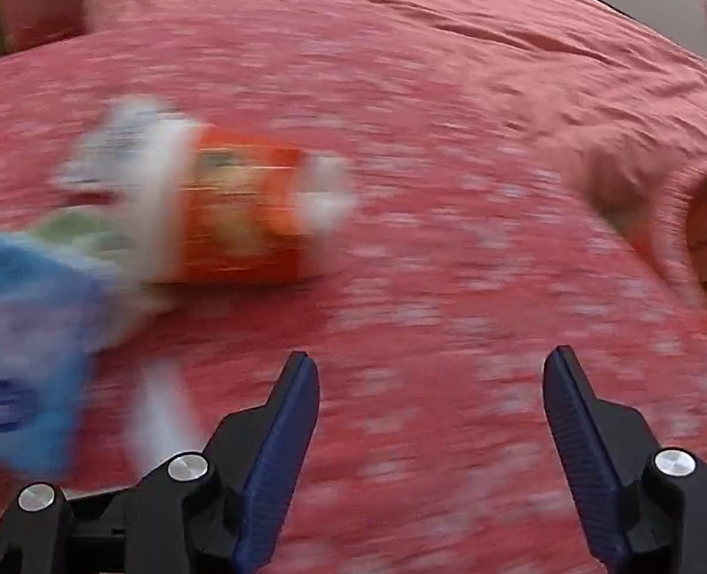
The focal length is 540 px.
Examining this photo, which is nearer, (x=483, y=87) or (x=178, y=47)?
(x=178, y=47)

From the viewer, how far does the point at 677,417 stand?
0.588 ft

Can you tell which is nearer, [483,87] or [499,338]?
[499,338]

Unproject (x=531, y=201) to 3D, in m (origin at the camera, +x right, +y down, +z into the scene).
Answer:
(0.091, -0.043, 0.264)

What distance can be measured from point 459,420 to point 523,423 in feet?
0.076

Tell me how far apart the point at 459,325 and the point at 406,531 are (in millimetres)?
87

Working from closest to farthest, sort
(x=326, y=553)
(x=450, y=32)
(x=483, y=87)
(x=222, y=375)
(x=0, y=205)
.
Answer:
(x=326, y=553)
(x=222, y=375)
(x=0, y=205)
(x=483, y=87)
(x=450, y=32)

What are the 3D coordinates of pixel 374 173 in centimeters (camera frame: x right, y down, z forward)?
(1.0, -5.9, 27.5)

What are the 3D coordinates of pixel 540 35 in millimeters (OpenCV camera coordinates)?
(413, -566, 1065)

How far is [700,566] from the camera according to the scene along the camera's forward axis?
0.171 ft

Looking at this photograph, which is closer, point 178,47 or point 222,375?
point 222,375

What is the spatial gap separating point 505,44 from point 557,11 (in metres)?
0.357

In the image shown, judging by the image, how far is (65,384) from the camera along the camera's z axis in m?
0.154

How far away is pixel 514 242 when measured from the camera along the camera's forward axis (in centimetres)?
24.3

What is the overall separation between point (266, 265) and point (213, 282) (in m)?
0.022

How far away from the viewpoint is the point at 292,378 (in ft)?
0.362

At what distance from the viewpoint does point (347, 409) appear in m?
0.185

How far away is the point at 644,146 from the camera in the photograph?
759 millimetres

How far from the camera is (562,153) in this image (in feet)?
2.385

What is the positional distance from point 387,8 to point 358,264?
1116 millimetres

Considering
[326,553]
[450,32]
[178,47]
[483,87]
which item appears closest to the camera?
[326,553]

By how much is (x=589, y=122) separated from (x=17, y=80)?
798 mm

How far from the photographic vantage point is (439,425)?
0.596 feet
